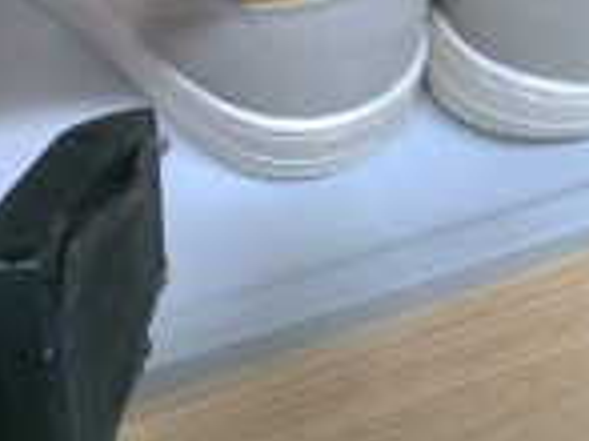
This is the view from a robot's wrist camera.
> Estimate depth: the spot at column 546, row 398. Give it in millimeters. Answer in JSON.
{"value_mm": 184}
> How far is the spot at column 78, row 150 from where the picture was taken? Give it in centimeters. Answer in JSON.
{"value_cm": 8.8}
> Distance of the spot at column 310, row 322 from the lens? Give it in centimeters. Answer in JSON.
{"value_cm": 17.9}
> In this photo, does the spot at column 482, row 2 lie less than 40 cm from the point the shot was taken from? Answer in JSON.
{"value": true}
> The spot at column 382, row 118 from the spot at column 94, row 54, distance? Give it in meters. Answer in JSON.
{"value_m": 0.072}
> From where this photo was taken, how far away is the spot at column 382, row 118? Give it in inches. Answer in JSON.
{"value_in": 7.3}
